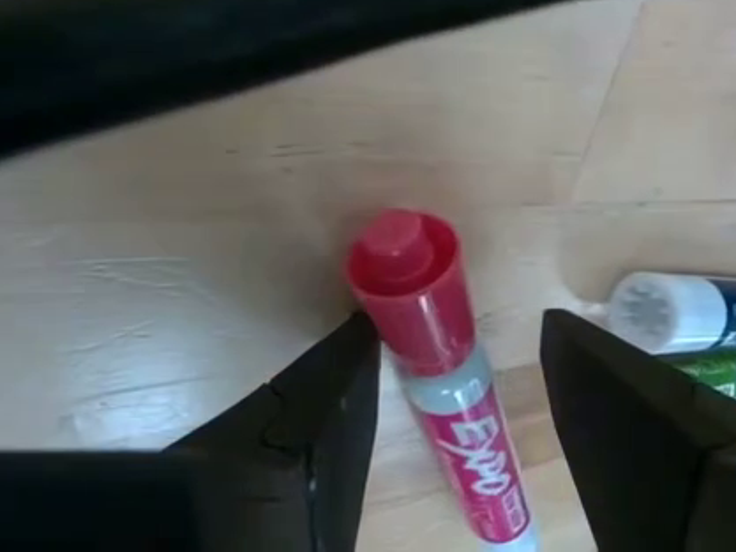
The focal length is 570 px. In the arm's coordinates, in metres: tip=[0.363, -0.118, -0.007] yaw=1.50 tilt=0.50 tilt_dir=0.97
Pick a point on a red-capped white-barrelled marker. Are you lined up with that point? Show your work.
Red-capped white-barrelled marker: pixel (440, 392)
Where the gripper would land: (465, 339)
Offset right in the picture ≈ -0.011 m
Offset up in the picture ≈ 0.002 m
Picture right, in the arm's axes = (cos(yaw), sin(yaw)) = (cos(1.50), sin(1.50)) = (0.071, 0.997)
Picture up, in the arm's axes = (-sin(yaw), cos(yaw)) = (-0.997, 0.071)
Move = offset right × picture right + offset up × picture up = -0.011 × (0.071, 0.997) + 0.002 × (-0.997, 0.071) = (-0.003, -0.011) m
Target = tip + move = (0.363, -0.118) + (-0.003, -0.011) = (0.360, -0.129) m
Distance to move = √((-0.003)² + (-0.011)²) = 0.011 m
Lined up (within 0.02 m)? 0.011 < 0.02, so yes
